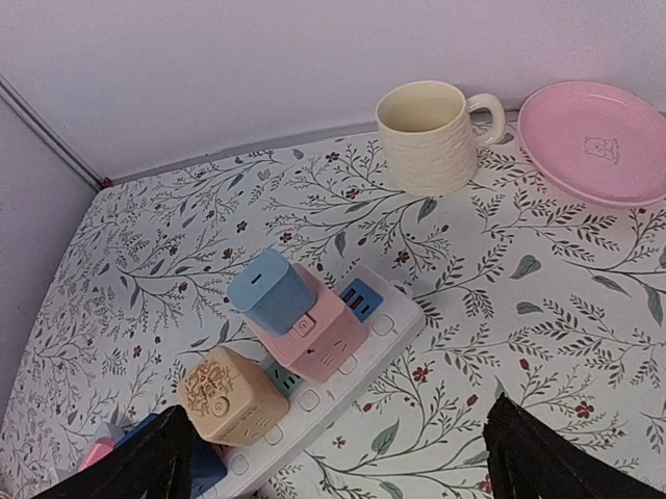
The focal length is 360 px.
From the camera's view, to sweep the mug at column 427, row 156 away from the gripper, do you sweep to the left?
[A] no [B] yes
A
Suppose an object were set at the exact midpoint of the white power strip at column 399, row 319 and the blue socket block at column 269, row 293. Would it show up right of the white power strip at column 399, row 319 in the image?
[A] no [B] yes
A
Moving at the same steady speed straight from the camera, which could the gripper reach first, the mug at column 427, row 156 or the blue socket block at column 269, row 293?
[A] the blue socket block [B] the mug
A
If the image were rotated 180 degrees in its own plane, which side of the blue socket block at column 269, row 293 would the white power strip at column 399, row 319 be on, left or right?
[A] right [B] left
B
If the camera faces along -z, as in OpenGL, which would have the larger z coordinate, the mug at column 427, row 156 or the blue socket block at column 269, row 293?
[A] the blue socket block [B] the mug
A
